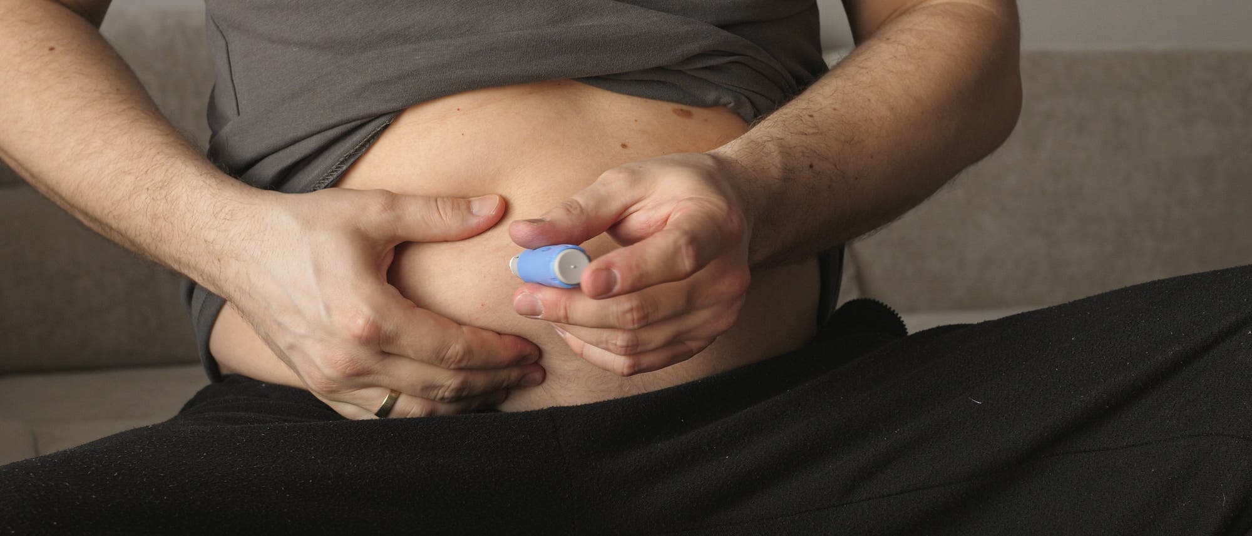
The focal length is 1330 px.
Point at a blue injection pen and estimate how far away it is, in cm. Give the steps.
Location: (551, 266)
Edges: (508, 267), (590, 262)
Apparent size = sqrt((590 - 508)**2 + (267 - 262)**2) = 82 px
True size ~ 4.5 cm
Distance from the camera = focal length * true size / apparent size = 1330 * 4.5 / 82 = 73.0 cm
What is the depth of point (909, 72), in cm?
101.7
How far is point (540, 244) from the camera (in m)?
0.752
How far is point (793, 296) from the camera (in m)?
1.005
